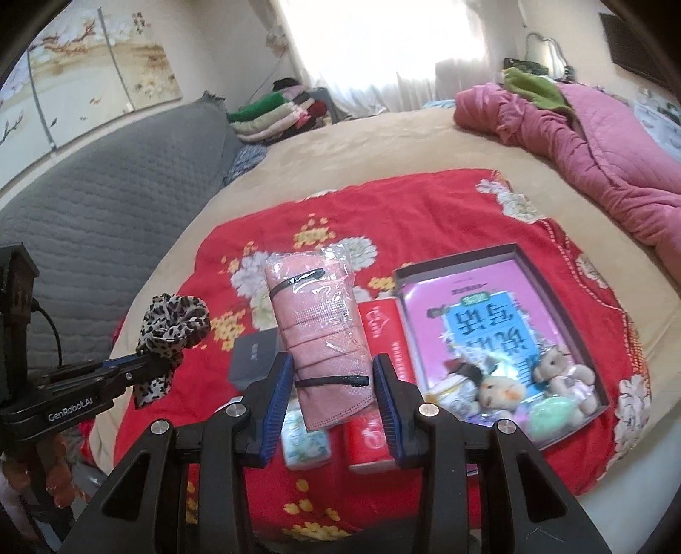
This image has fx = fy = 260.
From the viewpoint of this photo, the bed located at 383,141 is 39.5in away.
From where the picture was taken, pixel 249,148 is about 58.8in away.
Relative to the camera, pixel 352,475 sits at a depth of 9.6in.
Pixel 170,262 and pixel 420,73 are 110.5in apart.
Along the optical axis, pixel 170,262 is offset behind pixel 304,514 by 21.3in.
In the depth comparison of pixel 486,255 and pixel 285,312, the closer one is pixel 285,312.
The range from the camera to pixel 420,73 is 74.6in.
